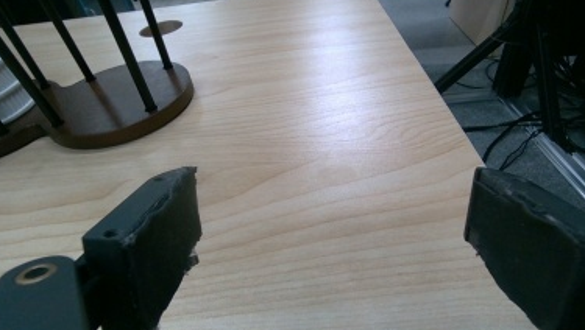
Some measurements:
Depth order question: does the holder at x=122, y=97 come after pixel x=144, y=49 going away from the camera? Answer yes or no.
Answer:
No
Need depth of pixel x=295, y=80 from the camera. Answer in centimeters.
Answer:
About 26.6 cm
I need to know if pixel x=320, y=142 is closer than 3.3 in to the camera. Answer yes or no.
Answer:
No
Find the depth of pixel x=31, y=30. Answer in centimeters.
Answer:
About 45.5 cm
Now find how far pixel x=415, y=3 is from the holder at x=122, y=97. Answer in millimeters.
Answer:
About 2429 mm
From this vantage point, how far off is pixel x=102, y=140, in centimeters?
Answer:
About 22.5 cm
